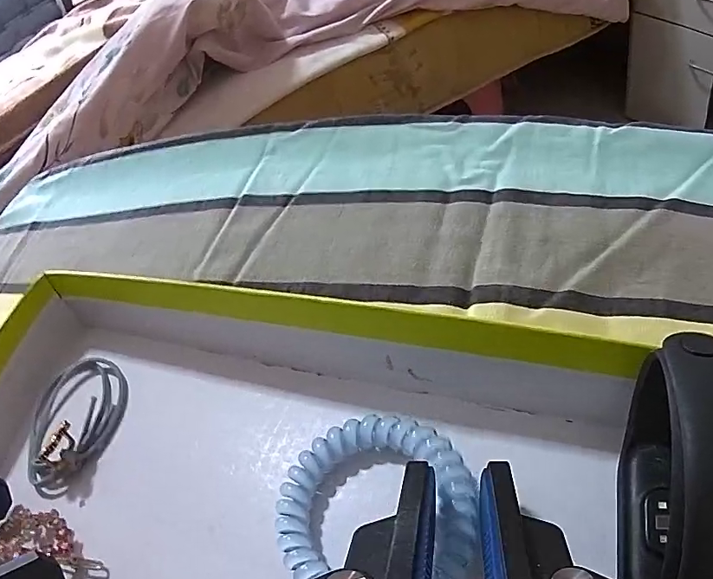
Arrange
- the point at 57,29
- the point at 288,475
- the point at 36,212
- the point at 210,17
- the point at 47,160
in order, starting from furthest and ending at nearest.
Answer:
the point at 57,29 → the point at 210,17 → the point at 47,160 → the point at 36,212 → the point at 288,475

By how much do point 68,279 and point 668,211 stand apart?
0.776 ft

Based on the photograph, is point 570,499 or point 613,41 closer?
point 570,499

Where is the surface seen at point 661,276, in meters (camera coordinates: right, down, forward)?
(0.100, -0.006, 0.156)

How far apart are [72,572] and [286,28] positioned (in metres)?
0.70

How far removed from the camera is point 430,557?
0.301 feet

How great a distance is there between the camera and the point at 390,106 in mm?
773

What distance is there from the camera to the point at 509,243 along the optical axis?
18.3 cm

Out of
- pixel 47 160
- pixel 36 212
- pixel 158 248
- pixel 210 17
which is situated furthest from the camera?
pixel 210 17

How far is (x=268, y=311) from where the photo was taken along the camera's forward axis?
0.509 ft

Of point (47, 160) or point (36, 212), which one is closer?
point (36, 212)

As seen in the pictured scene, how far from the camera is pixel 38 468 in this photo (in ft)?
0.56

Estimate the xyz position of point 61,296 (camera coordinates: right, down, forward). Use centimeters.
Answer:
(-13.0, 0.0, 20.7)

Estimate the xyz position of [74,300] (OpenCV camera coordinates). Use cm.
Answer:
(-12.0, 0.2, 20.4)

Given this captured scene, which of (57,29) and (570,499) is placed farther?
(57,29)

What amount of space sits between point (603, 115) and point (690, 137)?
1045mm

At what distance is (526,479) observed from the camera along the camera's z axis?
12.5 cm

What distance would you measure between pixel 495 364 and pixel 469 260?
0.201ft

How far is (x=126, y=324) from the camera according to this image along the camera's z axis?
0.644ft

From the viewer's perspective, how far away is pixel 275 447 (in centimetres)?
15.1

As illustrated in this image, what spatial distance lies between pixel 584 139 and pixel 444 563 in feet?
0.60

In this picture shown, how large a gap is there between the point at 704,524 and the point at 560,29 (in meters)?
0.98

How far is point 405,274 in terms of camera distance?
0.19 meters
